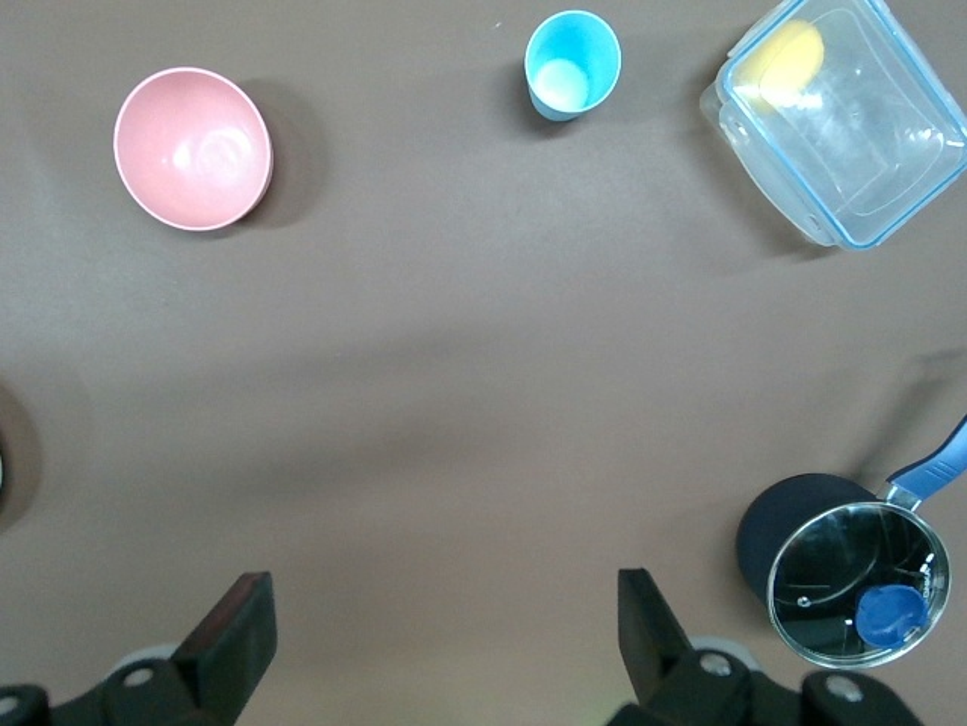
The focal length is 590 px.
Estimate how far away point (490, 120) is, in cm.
55.3
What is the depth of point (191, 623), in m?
0.651
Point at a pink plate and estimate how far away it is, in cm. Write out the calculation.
Location: (192, 144)
Edge pixels: (124, 183), (259, 115)
Size in pixels = sqrt((259 - 124)**2 + (183 - 115)**2) = 151 px
True size ~ 13.7 cm
Distance = focal length * true size / size in pixels = 590 * 13.7 / 151 = 53.5 cm
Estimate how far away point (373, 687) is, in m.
0.664
